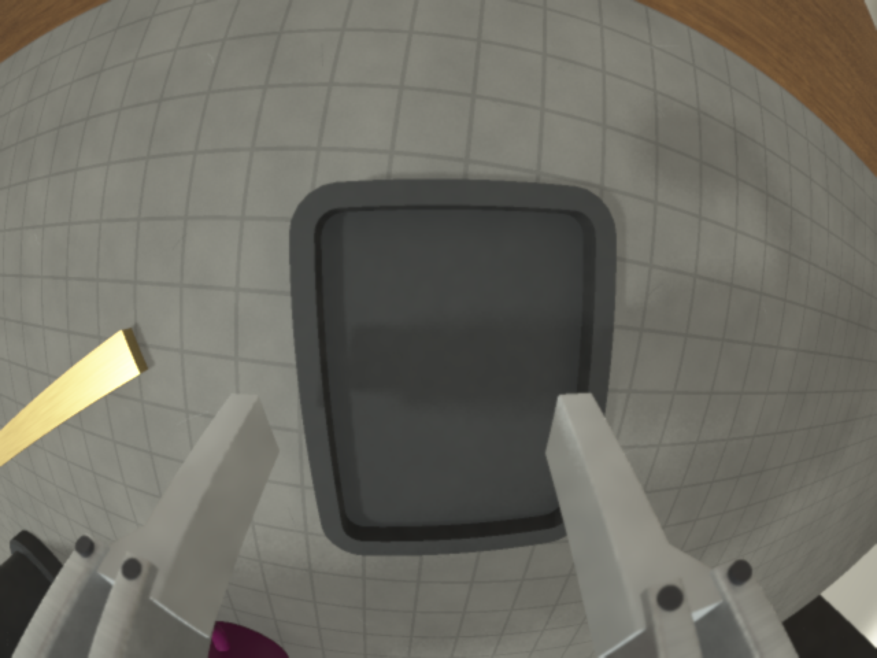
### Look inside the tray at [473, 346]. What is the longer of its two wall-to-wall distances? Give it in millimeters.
123

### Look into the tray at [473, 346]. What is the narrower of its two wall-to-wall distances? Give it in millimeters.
91

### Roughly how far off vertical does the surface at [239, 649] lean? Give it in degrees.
5

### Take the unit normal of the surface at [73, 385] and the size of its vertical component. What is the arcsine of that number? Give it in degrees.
90

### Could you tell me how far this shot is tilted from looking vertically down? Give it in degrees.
11

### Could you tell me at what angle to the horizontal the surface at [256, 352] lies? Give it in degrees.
0

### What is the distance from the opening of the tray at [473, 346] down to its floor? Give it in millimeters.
10

